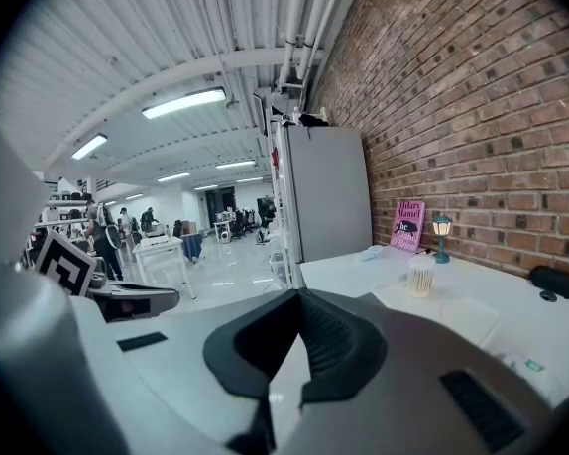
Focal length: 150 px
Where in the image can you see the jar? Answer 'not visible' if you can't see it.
x=419, y=276

